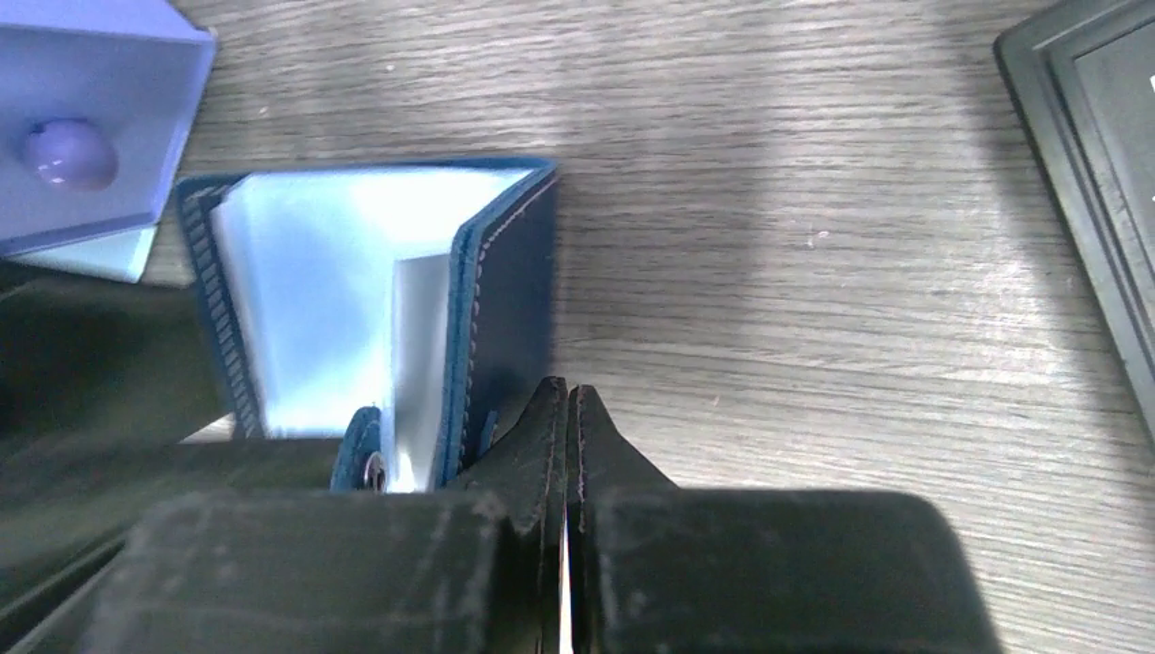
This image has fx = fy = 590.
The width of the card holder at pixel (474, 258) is 0.08 m.
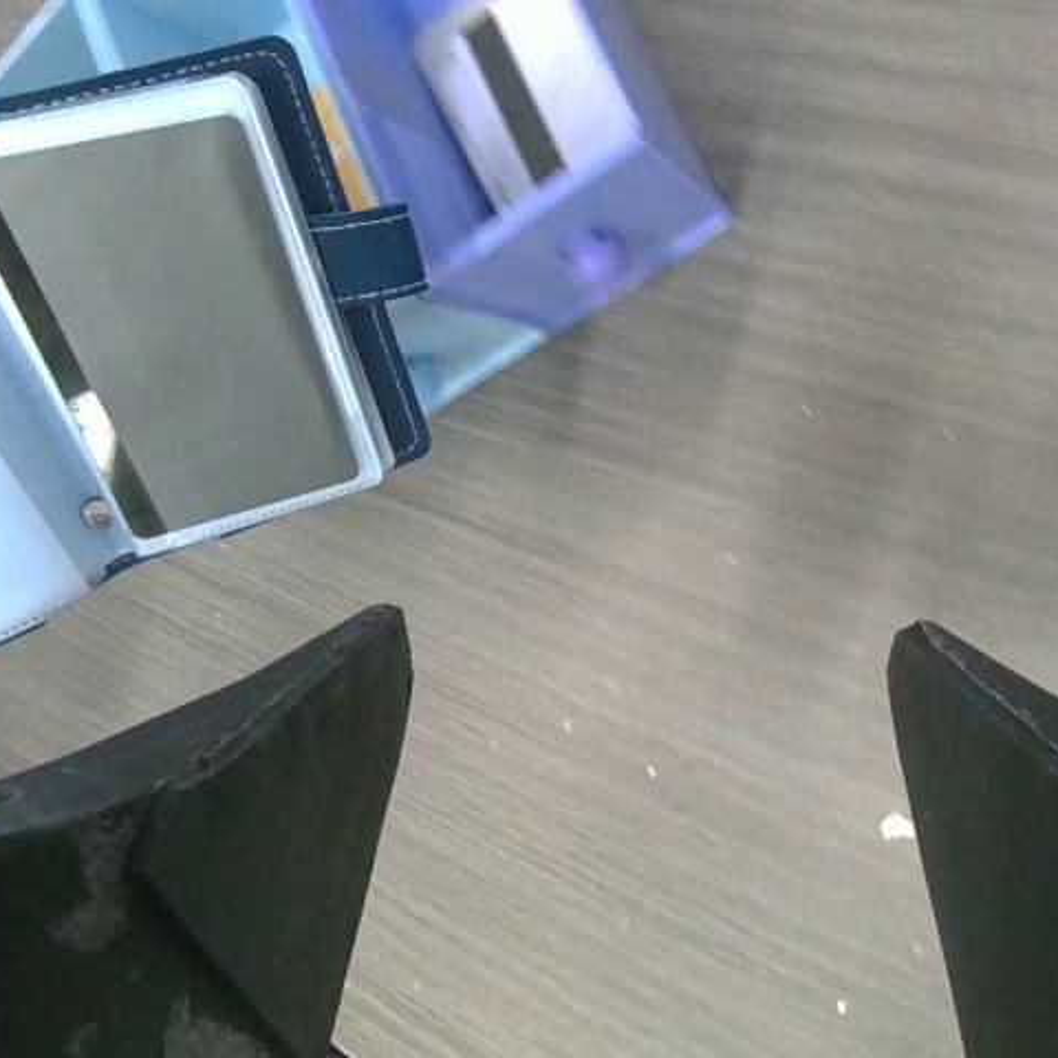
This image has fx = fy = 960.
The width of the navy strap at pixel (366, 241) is 0.02 m.
